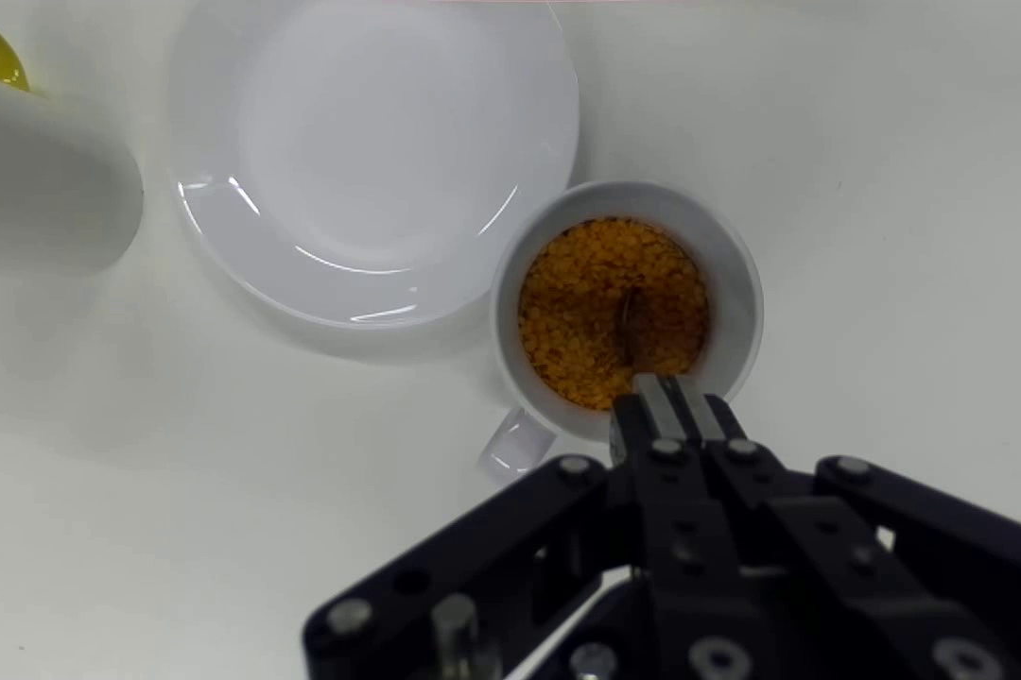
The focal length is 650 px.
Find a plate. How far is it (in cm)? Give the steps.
Location: (373, 132)
Edges: (172, 166), (572, 166)
Size in the image = 572 - 172 = 400 px
True size ≈ 18.5 cm
Distance = focal length * true size / size in the image = 650 * 18.5 / 400 = 30.1 cm
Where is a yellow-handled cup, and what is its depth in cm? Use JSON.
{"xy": [38, 179], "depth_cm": 25.0}
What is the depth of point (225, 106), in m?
0.303
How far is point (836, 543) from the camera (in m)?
0.091
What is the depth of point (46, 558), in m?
0.320
